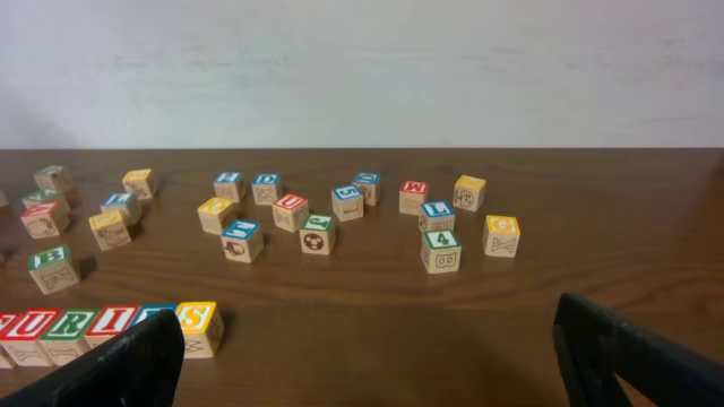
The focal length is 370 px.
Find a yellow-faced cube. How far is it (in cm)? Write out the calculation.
Pixel: (217, 210)
Opposite edges: (202, 228), (229, 199)
Apparent size = √((229 − 202)² + (228 − 199)²) = 40 px
Real size ≈ 4.5 cm
Depth = focal length × real size / apparent size = 370 × 4.5 / 40 = 41.6 cm
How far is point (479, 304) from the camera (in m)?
0.321
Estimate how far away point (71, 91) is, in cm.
60.1
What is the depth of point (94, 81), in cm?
59.1
